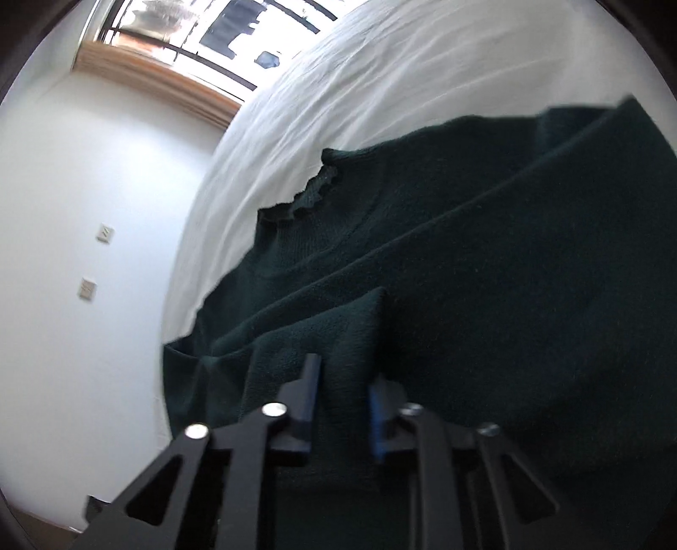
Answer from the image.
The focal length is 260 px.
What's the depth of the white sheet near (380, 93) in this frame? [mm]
About 197 millimeters.
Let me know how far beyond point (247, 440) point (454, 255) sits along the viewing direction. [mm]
About 52 millimeters.
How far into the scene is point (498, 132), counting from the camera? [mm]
About 105 millimeters.
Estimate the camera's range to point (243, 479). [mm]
About 46 millimeters.
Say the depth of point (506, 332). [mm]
About 89 millimeters.
